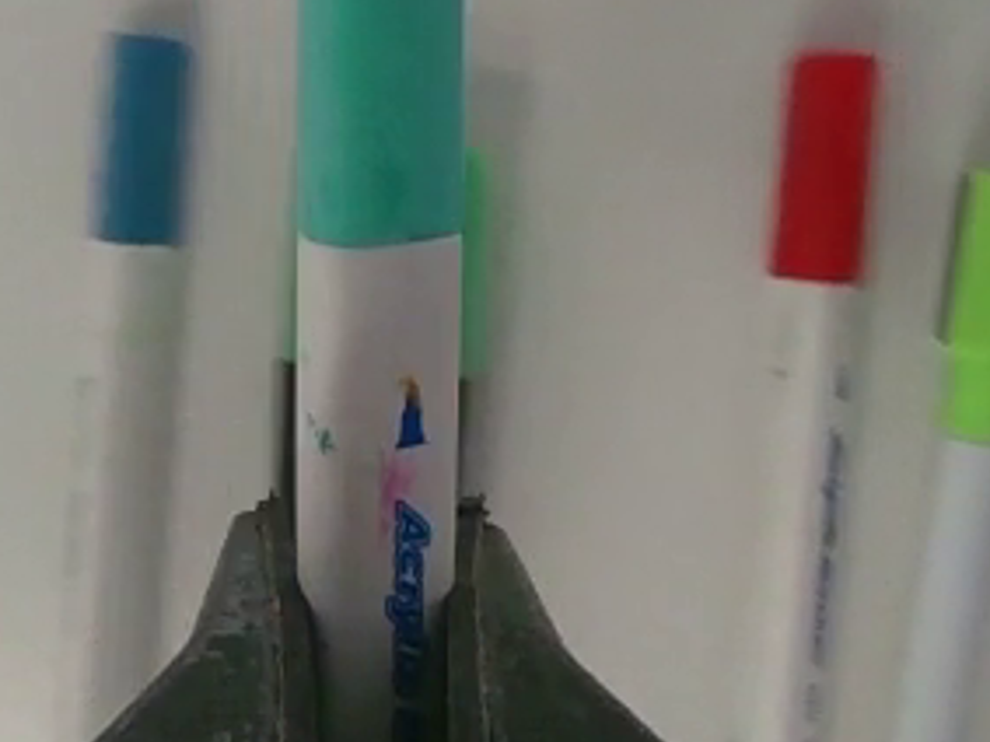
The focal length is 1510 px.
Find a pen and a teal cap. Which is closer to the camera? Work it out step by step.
Pen: at (120, 421), depth ≈ 22.9 cm
Teal cap: at (379, 141), depth ≈ 10.7 cm
Compare the depths: 10.7 < 22.9
Closer to the camera: teal cap
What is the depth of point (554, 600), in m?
0.224
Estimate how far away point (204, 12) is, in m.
0.226
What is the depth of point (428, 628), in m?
0.111
